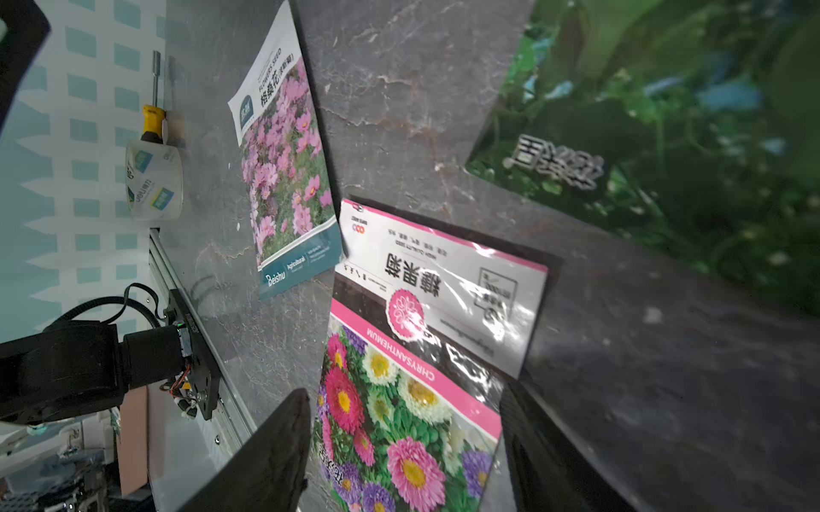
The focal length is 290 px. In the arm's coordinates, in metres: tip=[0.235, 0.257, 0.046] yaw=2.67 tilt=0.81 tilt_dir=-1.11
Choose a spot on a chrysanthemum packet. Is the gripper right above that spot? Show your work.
Chrysanthemum packet: pixel (413, 355)
Spot straight below the gripper: (460, 374)
Gap right in the image ≈ -0.026 m
Gap up in the image ≈ 0.002 m
Image right, in the arm's axes = (cos(yaw), sin(yaw)) = (cos(2.67), sin(2.67)) = (-0.891, 0.454)
Image up, in the arm's axes = (-sin(yaw), cos(yaw)) = (-0.454, -0.891)
Move = gap right × image right + gap up × image up = -0.026 × (-0.891, 0.454) + 0.002 × (-0.454, -0.891) = (0.022, -0.014) m
New position = tip + move = (0.235, 0.257) + (0.022, -0.014) = (0.257, 0.243) m
Length of the move = √(0.022² + (-0.014)²) = 0.026 m
Lined up (within 0.02 m)? 0.026 ≥ 0.02, so no
